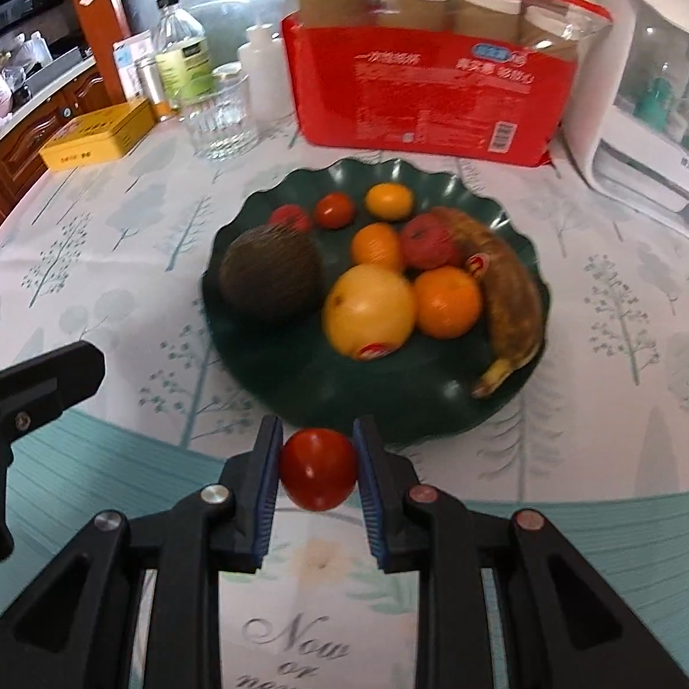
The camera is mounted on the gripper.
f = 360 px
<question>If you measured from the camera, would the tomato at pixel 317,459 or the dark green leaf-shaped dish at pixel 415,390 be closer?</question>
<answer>tomato</answer>
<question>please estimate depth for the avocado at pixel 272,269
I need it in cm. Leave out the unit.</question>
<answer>20</answer>
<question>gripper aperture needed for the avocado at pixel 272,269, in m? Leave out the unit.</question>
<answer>0.06</answer>
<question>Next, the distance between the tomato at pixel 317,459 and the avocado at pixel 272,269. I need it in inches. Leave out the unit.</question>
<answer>5</answer>
